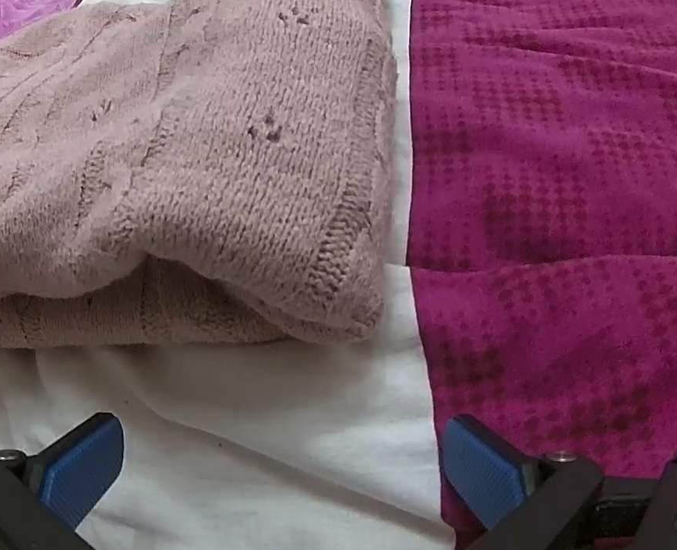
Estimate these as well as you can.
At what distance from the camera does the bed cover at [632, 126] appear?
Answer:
Looks like 22.0 cm.
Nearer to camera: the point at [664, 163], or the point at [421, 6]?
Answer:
The point at [664, 163] is closer to the camera.
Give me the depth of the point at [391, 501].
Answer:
15.3 cm from the camera.
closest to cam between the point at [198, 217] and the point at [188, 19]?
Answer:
The point at [198, 217].
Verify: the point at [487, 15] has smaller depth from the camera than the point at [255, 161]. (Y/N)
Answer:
N
